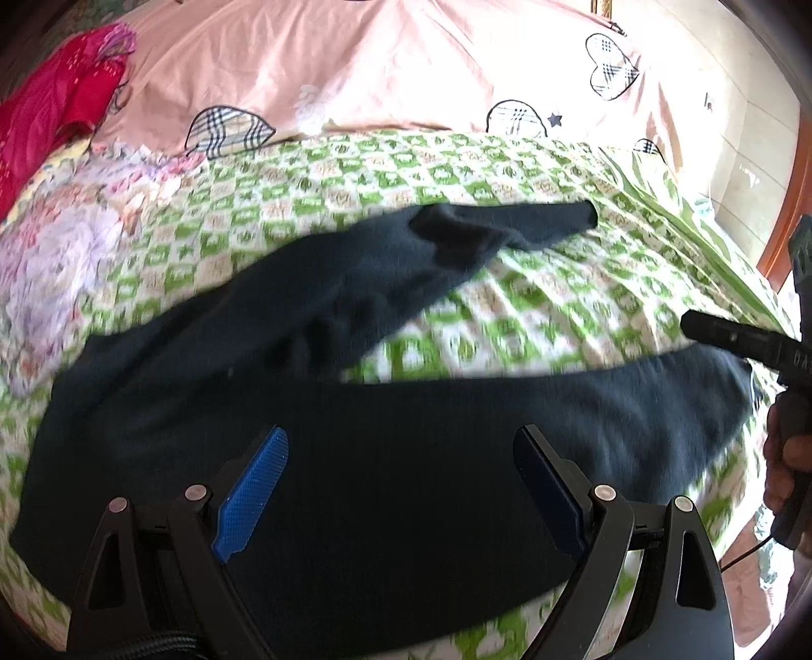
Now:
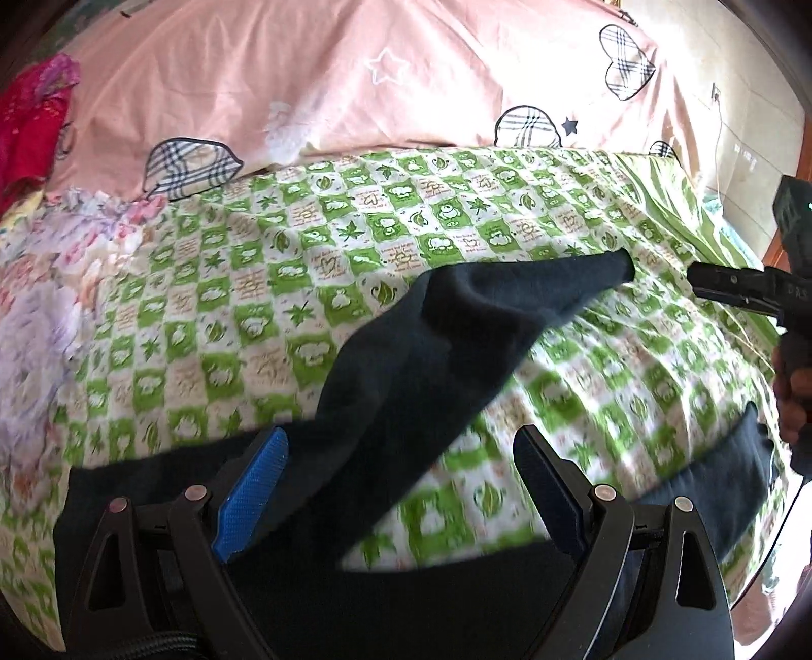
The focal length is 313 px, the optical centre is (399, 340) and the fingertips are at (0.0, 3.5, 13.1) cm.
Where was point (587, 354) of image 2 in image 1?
[553, 268]
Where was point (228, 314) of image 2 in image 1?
[257, 226]
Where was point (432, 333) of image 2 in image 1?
[420, 240]
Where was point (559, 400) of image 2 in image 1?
[526, 291]
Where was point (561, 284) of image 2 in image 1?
[531, 221]
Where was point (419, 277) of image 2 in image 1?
[412, 206]
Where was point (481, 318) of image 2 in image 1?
[461, 232]
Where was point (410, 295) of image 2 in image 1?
[402, 213]
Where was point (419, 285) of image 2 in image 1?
[411, 209]
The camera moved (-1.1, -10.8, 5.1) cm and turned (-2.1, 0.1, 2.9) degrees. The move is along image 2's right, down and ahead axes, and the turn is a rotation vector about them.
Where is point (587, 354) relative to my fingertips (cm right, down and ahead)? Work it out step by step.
Match in image 1: (553, 268)
Lens distortion: too large to triangulate
Estimated depth ~ 24.7 cm
Right of the camera ~ 17.1 cm
Down from the camera ~ 1.2 cm
From the fingertips = (right, down, depth) - fingertips = (17.1, 1.2, 24.7) - (0.0, 3.5, 13.1) = (17.1, -2.3, 11.6) cm
Between the fingers? no
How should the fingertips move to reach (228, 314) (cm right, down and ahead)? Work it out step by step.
Match in image 1: (257, 226)
Lens distortion: too large to triangulate
Estimated depth ~ 25.7 cm
Right of the camera ~ -15.7 cm
Down from the camera ~ -2.4 cm
From the fingertips = (right, down, depth) - fingertips = (-15.7, -2.4, 25.7) - (0.0, 3.5, 13.1) = (-15.7, -5.9, 12.6) cm
Between the fingers? no
